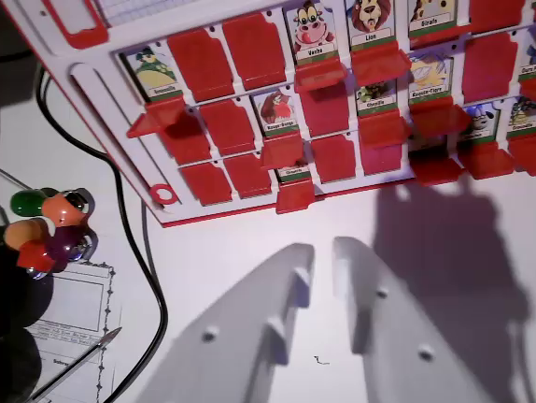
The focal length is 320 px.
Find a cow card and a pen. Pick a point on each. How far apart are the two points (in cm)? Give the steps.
Cow card: at (309, 21), depth ≈ 17.2 cm
Pen: at (110, 336), depth ≈ 27.4 cm
Offset across the image ≈ 26.3 cm
Depth offset = 27.4 - 17.2 = 10.2 cm
Total distance = √(offset across the image² + depth offset²) = √(26.3² + 10.2²) = 28.2 cm
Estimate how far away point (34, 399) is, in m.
0.289
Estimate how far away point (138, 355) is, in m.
0.274
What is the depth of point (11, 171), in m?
0.302
